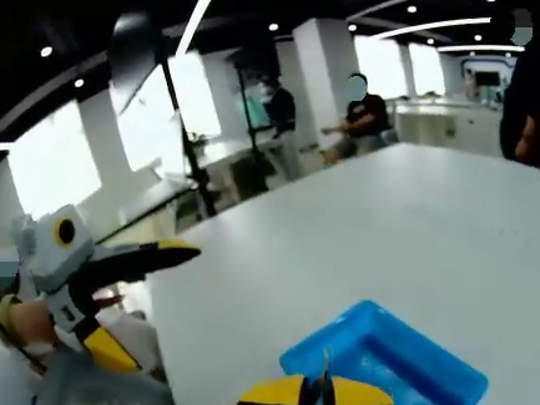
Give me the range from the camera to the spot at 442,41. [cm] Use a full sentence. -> The spot at 442,41 is at a depth of 456.5 cm.
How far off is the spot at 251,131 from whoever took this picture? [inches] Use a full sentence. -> Measured from the camera, the spot at 251,131 is 78.4 in away.
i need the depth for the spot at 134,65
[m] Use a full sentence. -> Measured from the camera, the spot at 134,65 is 0.724 m away.
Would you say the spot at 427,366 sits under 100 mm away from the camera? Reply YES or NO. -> NO.
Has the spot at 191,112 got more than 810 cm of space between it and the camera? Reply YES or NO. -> NO.
